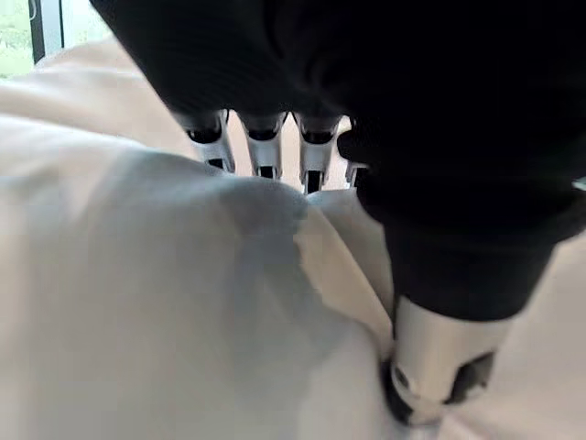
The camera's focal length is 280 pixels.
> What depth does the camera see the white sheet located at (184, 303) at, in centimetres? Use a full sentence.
From the lens, the white sheet located at (184, 303) is about 9.2 cm away.
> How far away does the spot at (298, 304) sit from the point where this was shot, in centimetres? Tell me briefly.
The spot at (298, 304) is at a depth of 9.5 cm.
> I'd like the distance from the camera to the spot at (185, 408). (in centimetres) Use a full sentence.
The range from the camera to the spot at (185, 408) is 7.6 cm.
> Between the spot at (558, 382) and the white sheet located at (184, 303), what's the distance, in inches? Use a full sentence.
The real-world distance between the spot at (558, 382) and the white sheet located at (184, 303) is approximately 5.2 in.
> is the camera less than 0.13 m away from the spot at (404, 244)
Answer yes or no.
yes
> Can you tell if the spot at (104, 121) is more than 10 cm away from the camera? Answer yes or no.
yes
